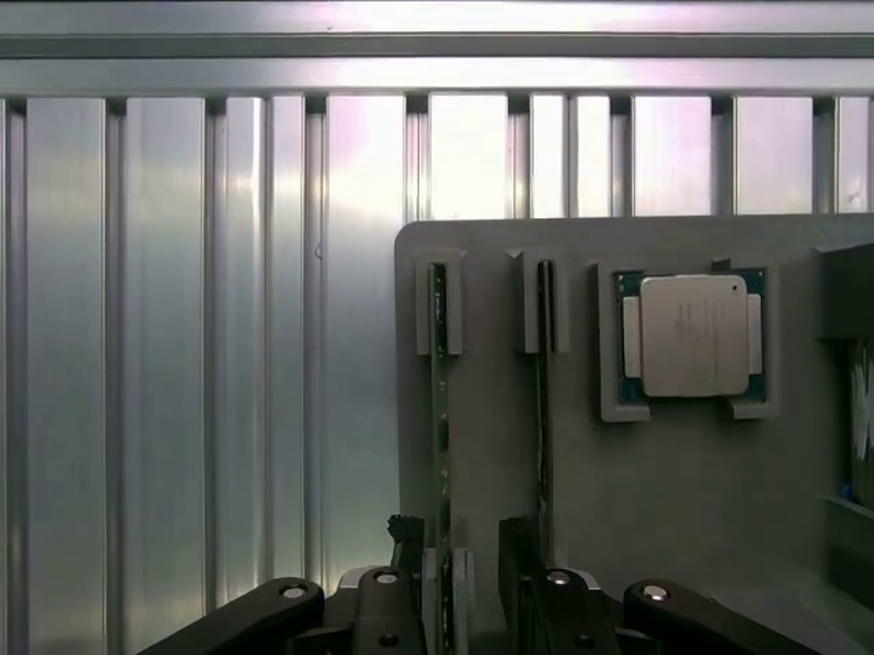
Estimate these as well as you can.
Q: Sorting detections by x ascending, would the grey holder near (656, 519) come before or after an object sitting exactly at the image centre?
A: after
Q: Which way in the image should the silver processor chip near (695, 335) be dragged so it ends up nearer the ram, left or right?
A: left
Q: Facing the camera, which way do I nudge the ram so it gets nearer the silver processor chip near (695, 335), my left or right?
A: left
